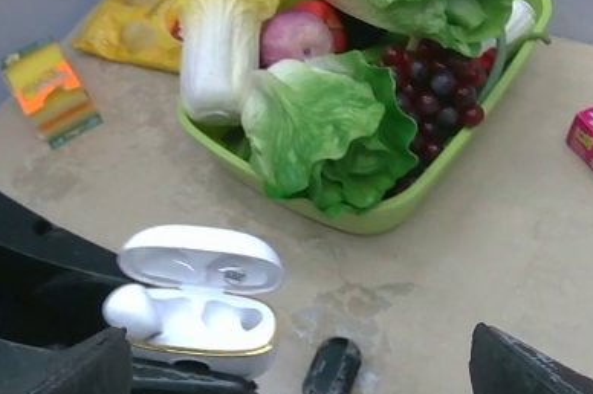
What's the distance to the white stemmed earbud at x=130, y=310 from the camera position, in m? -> 0.186 m.
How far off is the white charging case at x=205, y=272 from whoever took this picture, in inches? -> 7.8 in.
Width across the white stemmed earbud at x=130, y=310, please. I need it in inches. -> 0.6 in.
